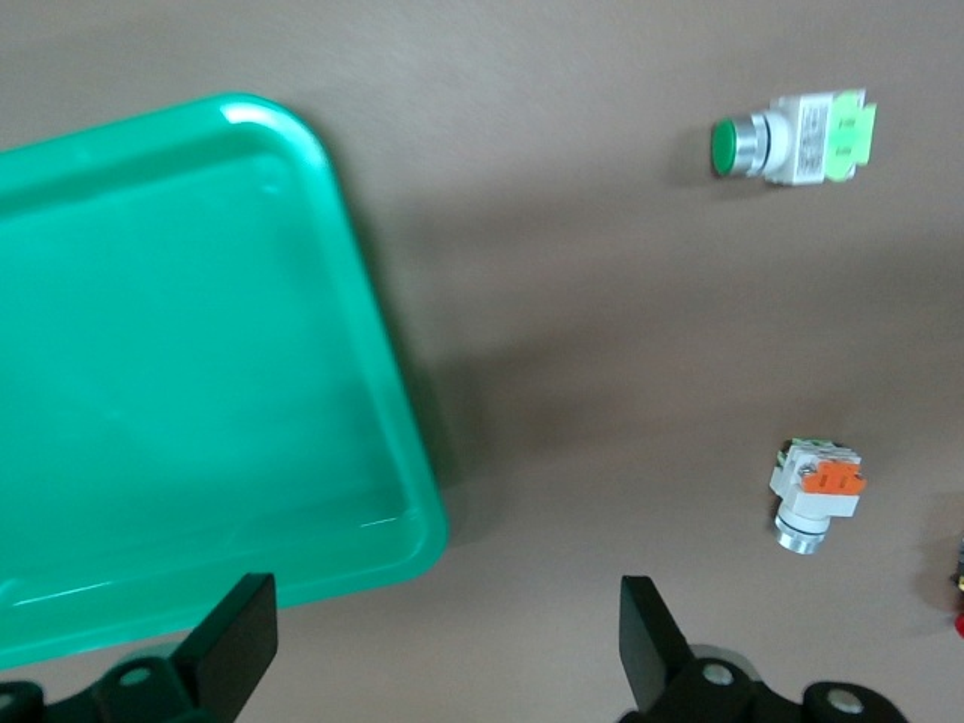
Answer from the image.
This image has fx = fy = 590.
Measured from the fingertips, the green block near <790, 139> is twenty-four centimetres away.
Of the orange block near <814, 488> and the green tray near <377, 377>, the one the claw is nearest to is the green tray.
